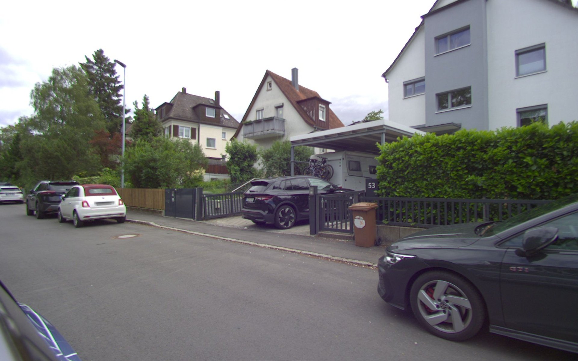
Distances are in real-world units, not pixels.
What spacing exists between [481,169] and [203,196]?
28.9ft

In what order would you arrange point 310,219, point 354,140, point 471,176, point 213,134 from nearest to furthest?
point 471,176
point 310,219
point 354,140
point 213,134

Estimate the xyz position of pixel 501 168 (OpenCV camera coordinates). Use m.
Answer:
(4.02, -0.19, 5.57)

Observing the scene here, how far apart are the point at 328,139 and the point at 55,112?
3853 centimetres

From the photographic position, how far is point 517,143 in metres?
5.32

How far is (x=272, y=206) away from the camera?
8.95 metres

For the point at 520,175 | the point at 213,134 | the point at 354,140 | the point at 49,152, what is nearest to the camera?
the point at 520,175

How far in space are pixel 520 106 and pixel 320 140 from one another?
9665mm

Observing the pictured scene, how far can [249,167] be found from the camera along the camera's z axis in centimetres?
1641

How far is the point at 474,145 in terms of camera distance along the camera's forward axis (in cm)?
579

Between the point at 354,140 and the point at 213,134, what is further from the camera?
the point at 213,134

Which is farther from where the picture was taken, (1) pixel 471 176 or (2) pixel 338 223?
(2) pixel 338 223

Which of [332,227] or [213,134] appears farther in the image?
[213,134]

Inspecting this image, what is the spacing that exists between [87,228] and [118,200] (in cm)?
139

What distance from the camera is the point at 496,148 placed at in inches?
219

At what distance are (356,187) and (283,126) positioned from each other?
10677mm

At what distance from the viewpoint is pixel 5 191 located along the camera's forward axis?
2358cm

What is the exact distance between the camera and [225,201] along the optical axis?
1493 centimetres

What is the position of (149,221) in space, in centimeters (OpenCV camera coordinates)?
(-514, 157, 1142)

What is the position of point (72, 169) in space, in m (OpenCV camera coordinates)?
(-18.75, -0.83, 26.51)

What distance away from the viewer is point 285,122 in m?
23.2

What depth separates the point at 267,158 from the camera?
18.2m

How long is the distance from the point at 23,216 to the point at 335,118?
23065mm
